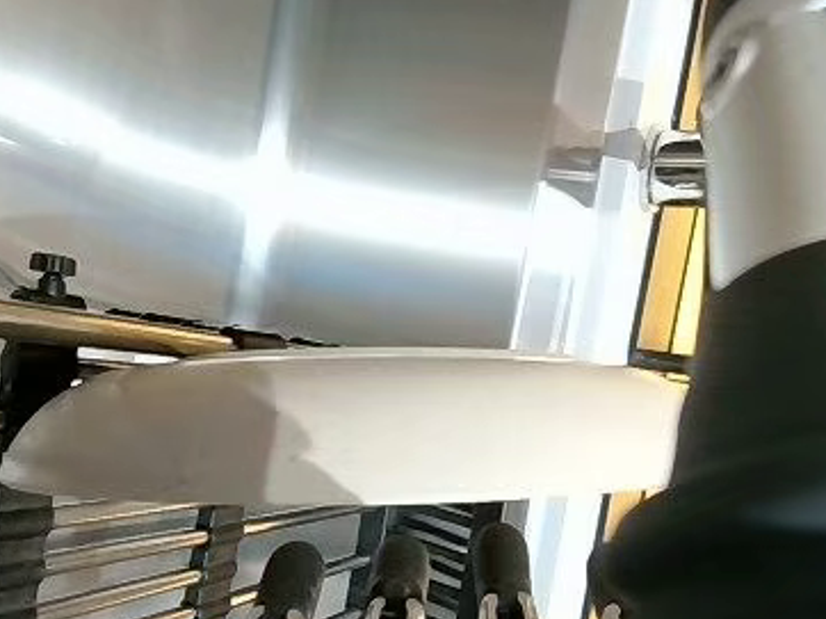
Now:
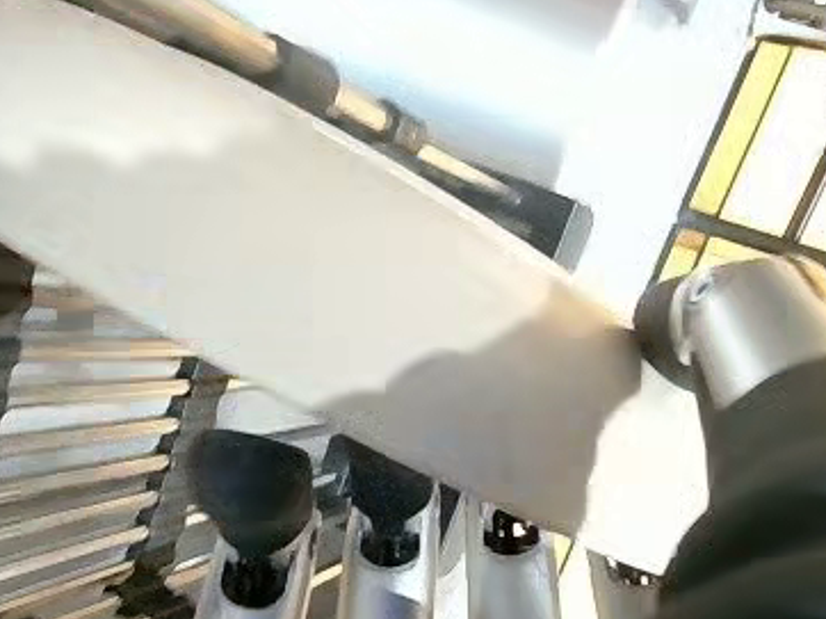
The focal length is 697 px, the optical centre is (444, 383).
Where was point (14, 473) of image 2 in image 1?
out of view
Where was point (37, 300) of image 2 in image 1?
[53, 565]
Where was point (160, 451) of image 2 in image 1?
out of view
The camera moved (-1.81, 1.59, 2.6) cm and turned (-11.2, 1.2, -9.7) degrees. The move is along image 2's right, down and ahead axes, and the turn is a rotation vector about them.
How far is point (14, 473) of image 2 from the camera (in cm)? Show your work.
In image 1: out of view, so can't triangulate
Estimated depth ≈ 22.1 cm
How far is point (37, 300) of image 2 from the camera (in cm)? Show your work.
In image 1: (53, 565)
Lens distortion: small
Without the rotation = (53, 565) rotated by (11.2, -1.2, 9.7) degrees = (29, 359)
Disparity in y = 359 - 300 = 59 px
Pixels from centre = 359 - 383 = -24 px
Depth = (focal length × move down - pixels from centre × move ahead) / disparity = (697 × 1.59 - (-24) × 2.6) / 59 = (1108.23 - (-62.4)) / 59 = 1170.63 / 59 = 19.8 cm
